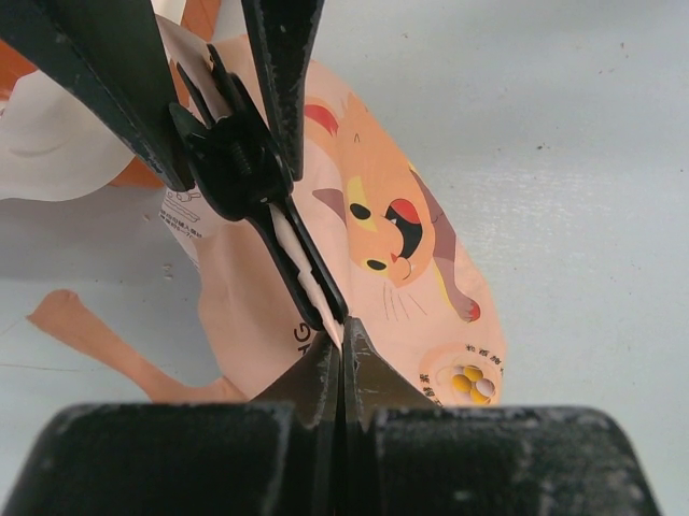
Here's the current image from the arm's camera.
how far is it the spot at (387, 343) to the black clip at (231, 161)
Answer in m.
0.091
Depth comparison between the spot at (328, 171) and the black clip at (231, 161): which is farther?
spot at (328, 171)
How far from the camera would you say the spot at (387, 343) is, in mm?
166
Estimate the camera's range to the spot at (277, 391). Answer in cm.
7.9
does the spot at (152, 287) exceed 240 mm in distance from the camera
Yes
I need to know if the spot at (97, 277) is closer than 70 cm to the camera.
Yes
